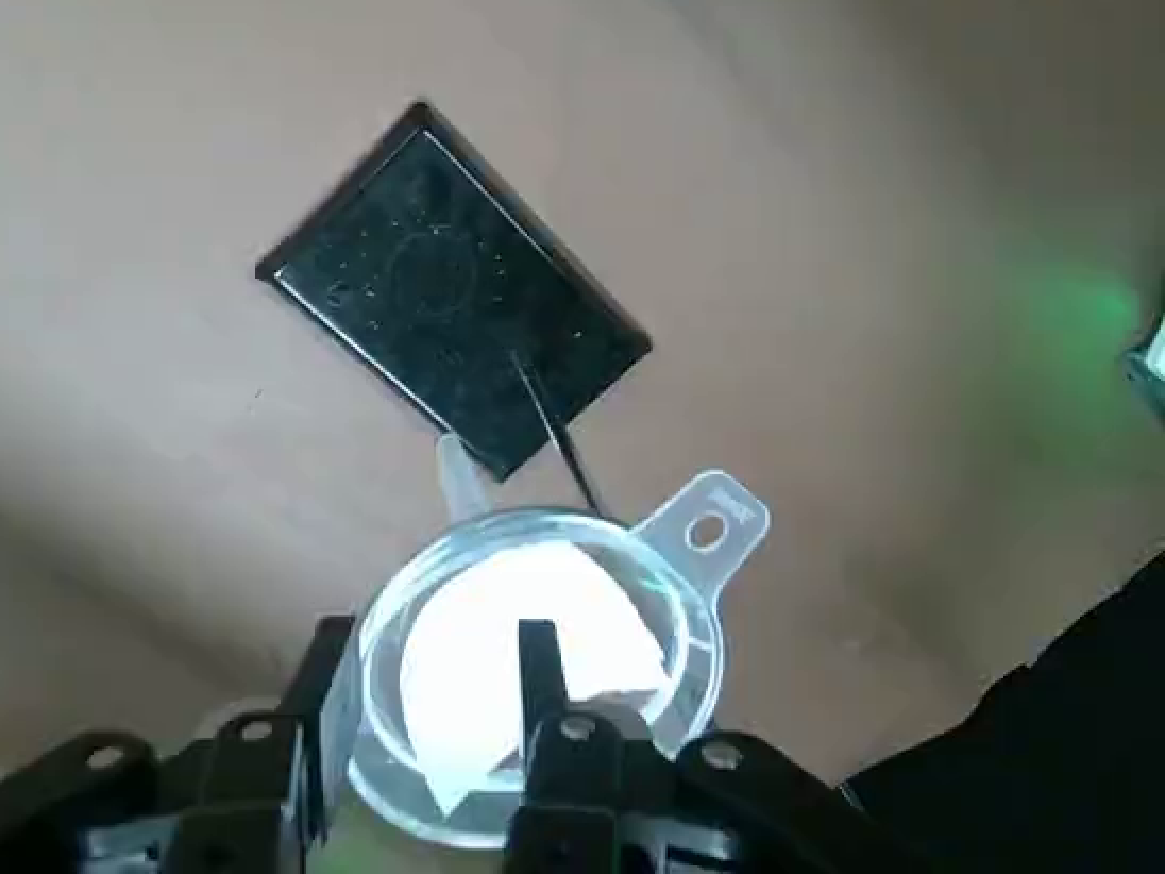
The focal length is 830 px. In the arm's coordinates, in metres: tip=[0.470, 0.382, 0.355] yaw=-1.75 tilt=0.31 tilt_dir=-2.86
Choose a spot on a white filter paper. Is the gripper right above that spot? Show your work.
White filter paper: pixel (460, 694)
Spot straight below the gripper: (434, 590)
Error right in the picture ≈ 0.004 m
Error up in the picture ≈ -0.024 m
Picture right, in the arm's axes = (cos(yaw), sin(yaw)) = (cos(-1.75), sin(-1.75)) = (-0.178, -0.984)
Picture up, in the arm's axes = (-sin(yaw), cos(yaw)) = (0.984, -0.178)
Move = error right × picture right + error up × picture up = 0.004 × (-0.178, -0.984) + (-0.024) × (0.984, -0.178) = (-0.024, 0.000) m
Goal = tip + move = (0.470, 0.382) + (-0.024, 0.000) = (0.446, 0.382) m
Distance to move = √((-0.024)² + 0.000²) = 0.024 m
Lined up (within 0.02 m)? 0.024 ≥ 0.02, so no
